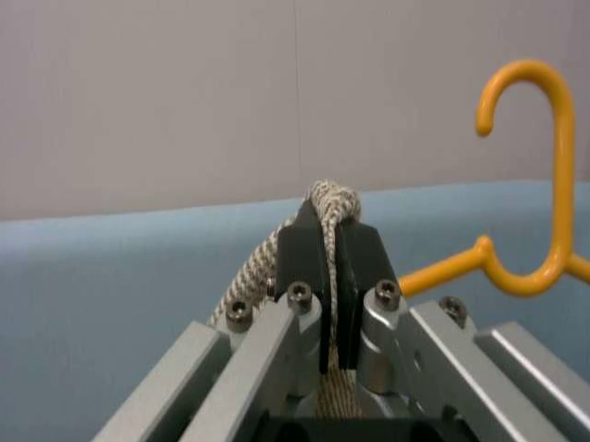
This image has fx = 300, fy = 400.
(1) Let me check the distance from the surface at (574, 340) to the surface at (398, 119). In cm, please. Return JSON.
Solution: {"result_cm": 50.9}
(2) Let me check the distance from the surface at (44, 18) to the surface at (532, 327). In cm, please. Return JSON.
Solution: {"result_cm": 108.6}
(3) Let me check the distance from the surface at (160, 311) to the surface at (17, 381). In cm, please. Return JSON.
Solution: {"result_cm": 31.4}
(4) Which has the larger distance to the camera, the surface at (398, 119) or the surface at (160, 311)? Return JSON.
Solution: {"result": "surface at (398, 119)"}
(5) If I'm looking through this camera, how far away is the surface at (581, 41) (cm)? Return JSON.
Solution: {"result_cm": 66.3}
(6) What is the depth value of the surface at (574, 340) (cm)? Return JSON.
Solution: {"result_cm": 62.9}
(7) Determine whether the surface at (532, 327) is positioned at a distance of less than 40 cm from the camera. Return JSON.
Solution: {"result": false}
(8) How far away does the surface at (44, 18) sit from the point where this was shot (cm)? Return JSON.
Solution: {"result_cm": 57.2}
